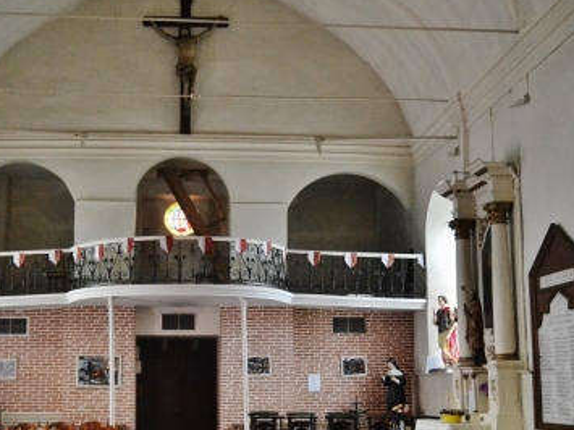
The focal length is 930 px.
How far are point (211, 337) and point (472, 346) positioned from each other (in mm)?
6412

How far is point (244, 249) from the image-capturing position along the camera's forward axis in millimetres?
18246

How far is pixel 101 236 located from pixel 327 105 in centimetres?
559

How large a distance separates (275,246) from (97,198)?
3.98m

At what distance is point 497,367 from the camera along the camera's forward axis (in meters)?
14.0

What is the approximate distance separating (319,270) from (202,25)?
5.74 meters

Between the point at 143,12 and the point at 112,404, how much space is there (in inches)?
327

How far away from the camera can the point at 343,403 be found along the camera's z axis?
1970cm

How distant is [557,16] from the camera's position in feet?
42.8

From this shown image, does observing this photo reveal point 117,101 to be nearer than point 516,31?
No

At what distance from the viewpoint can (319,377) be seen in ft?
64.5

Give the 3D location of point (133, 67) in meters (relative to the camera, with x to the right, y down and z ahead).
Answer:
(-3.25, -3.12, 19.52)

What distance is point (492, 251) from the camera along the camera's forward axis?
1477 cm

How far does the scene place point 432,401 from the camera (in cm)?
1895

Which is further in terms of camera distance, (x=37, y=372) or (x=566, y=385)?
(x=37, y=372)

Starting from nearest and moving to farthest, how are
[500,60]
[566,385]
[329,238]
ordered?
1. [566,385]
2. [500,60]
3. [329,238]

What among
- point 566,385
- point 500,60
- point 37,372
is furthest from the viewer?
point 37,372

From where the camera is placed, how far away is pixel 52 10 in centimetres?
1839

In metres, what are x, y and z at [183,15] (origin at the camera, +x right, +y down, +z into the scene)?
(-2.15, -4.12, 19.27)

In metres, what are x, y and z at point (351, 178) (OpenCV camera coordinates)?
(1.59, -0.90, 23.48)

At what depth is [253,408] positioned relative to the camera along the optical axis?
19.1m

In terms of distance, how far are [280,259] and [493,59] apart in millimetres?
6037
